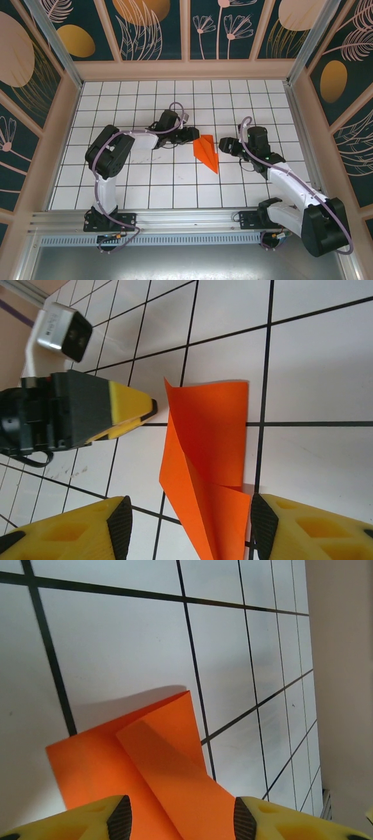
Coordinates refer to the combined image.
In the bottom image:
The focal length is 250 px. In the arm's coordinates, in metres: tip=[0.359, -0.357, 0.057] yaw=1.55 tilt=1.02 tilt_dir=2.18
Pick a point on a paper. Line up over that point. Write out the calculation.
Paper: pixel (161, 778)
Going straight down, the gripper lands at: (111, 791)
Offset right in the image ~ 0.030 m
Offset up in the image ~ 0.002 m
Image right, in the arm's axes = (cos(yaw), sin(yaw)) = (cos(1.55), sin(1.55)) = (0.021, 1.000)
Image up, in the arm's axes = (-sin(yaw), cos(yaw)) = (-1.000, 0.021)
Move = offset right * image right + offset up * image up = 0.030 * (0.021, 1.000) + 0.002 * (-1.000, 0.021) = (-0.001, 0.030) m
New position = tip + move = (0.359, -0.357) + (-0.001, 0.030) = (0.358, -0.327) m
Distance to move = sqrt((-0.001)**2 + 0.030**2) = 0.030 m
Lined up before moving (within 0.02 m)? 0.030 >= 0.02, so no
